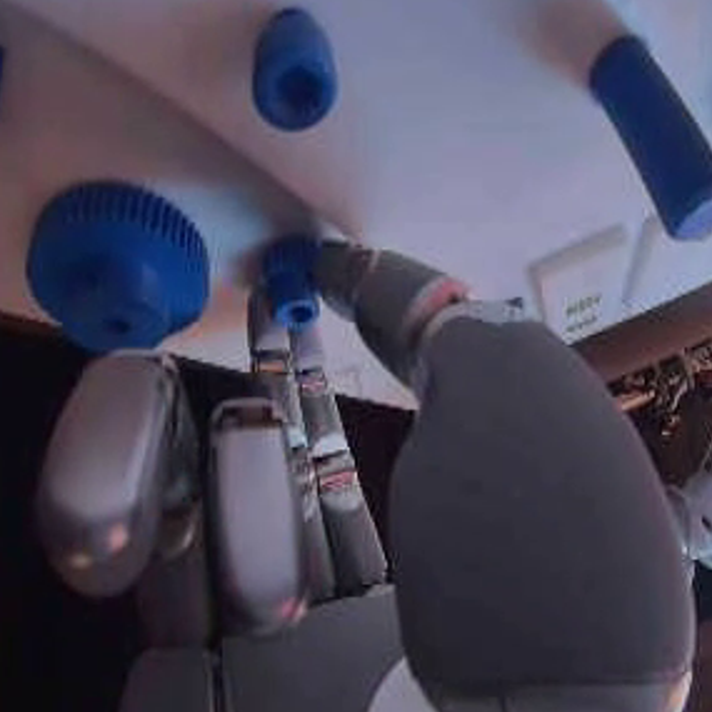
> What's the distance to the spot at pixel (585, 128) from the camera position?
7.1 cm
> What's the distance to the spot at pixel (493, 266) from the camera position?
14.2 cm
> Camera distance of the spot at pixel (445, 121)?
7.0 cm
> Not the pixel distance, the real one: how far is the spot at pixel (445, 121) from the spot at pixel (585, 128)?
4.2 cm
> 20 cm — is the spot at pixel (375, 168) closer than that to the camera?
yes
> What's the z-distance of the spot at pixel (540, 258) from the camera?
14.3 cm
